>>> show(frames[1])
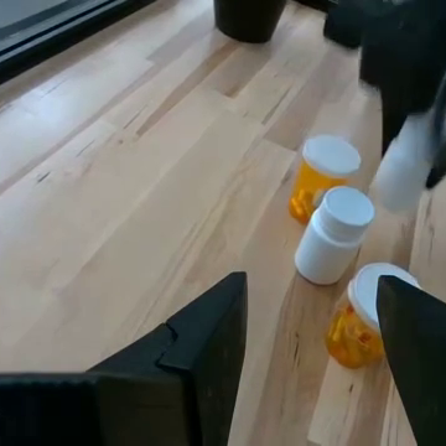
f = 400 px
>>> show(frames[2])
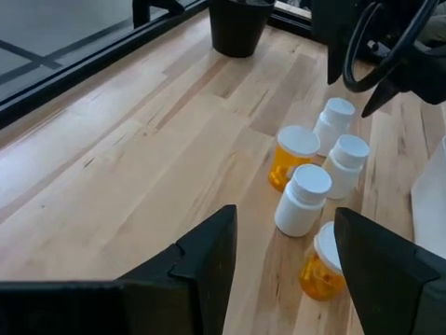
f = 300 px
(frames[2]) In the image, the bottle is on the right.
